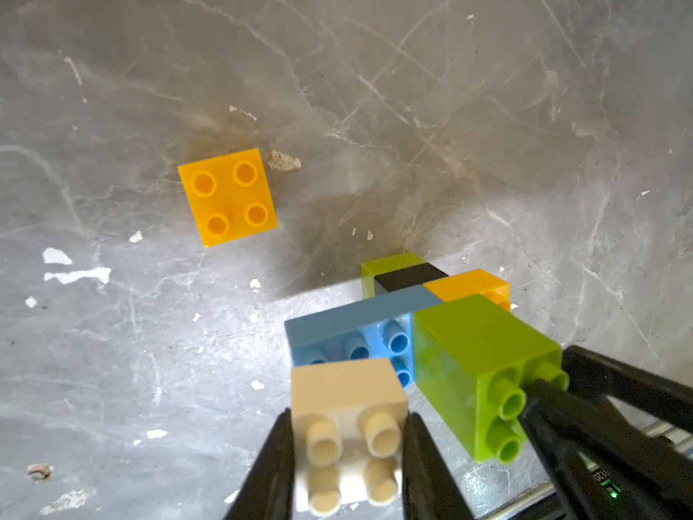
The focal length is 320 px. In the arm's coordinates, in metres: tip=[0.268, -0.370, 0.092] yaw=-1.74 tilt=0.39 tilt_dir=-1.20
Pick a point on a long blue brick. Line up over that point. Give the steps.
Long blue brick: at (363, 329)
Spot straight below the gripper: (342, 434)
Error right in the image ≈ 0.019 m
Error up in the image ≈ 0.015 m
Image right, in the arm's axes = (cos(yaw), sin(yaw)) = (cos(-1.74), sin(-1.74)) = (-0.168, -0.986)
Image up, in the arm's axes = (-sin(yaw), cos(yaw)) = (0.986, -0.168)
Move = error right × image right + error up × image up = 0.019 × (-0.168, -0.986) + 0.015 × (0.986, -0.168) = (0.012, -0.021) m
Goal = tip + move = (0.268, -0.370) + (0.012, -0.021) = (0.280, -0.391) m
Length of the move = √(0.012² + (-0.021)²) = 0.024 m
Lined up before the move (within 0.02 m)? 0.024 ≥ 0.02, so no
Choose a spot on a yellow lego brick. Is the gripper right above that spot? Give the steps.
Yellow lego brick: at (226, 184)
Spot straight below the gripper: (342, 434)
Error right in the image ≈ -0.026 m
Error up in the image ≈ 0.064 m
Image right, in the arm's axes = (cos(yaw), sin(yaw)) = (cos(-1.74), sin(-1.74)) = (-0.168, -0.986)
Image up, in the arm's axes = (-sin(yaw), cos(yaw)) = (0.986, -0.168)
Move = error right × image right + error up × image up = -0.026 × (-0.168, -0.986) + 0.064 × (0.986, -0.168) = (0.067, 0.015) m
Goal = tip + move = (0.268, -0.370) + (0.067, 0.015) = (0.335, -0.355) m
Length of the move = √(0.067² + 0.015²) = 0.069 m
Lined up (within 0.02 m)? 0.069 ≥ 0.02, so no
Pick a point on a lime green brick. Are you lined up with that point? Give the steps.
Lime green brick: at (482, 353)
Spot straight below the gripper: (342, 434)
Error right in the image ≈ 0.043 m
Error up in the image ≈ 0.020 m
Image right, in the arm's axes = (cos(yaw), sin(yaw)) = (cos(-1.74), sin(-1.74)) = (-0.168, -0.986)
Image up, in the arm's axes = (-sin(yaw), cos(yaw)) = (0.986, -0.168)
Move = error right × image right + error up × image up = 0.043 × (-0.168, -0.986) + 0.020 × (0.986, -0.168) = (0.012, -0.046) m
Goal = tip + move = (0.268, -0.370) + (0.012, -0.046) = (0.280, -0.416) m
Length of the move = √(0.012² + (-0.046)²) = 0.048 m
Lined up (within 0.02 m)? 0.048 ≥ 0.02, so no
